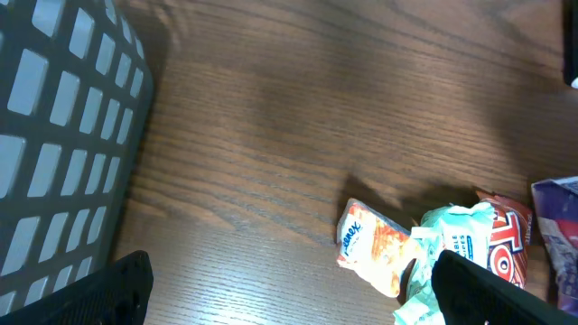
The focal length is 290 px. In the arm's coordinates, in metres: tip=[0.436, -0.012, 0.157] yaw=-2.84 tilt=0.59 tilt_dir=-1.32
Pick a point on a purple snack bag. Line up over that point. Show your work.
Purple snack bag: pixel (554, 192)
Spot straight below the gripper: (283, 226)
Error right in the image ≈ 0.224 m
Error up in the image ≈ 0.031 m
Image right, in the arm's axes = (cos(yaw), sin(yaw)) = (cos(-2.84), sin(-2.84)) = (-0.955, -0.297)
Image up, in the arm's axes = (-sin(yaw), cos(yaw)) = (0.297, -0.955)
Move = error right × image right + error up × image up = 0.224 × (-0.955, -0.297) + 0.031 × (0.297, -0.955) = (-0.205, -0.096) m
Target = tip + move = (0.436, -0.012) + (-0.205, -0.096) = (0.231, -0.108) m
Length of the move = √((-0.205)² + (-0.096)²) = 0.226 m
Lined up before the move (within 0.02 m)? 0.226 ≥ 0.02, so no
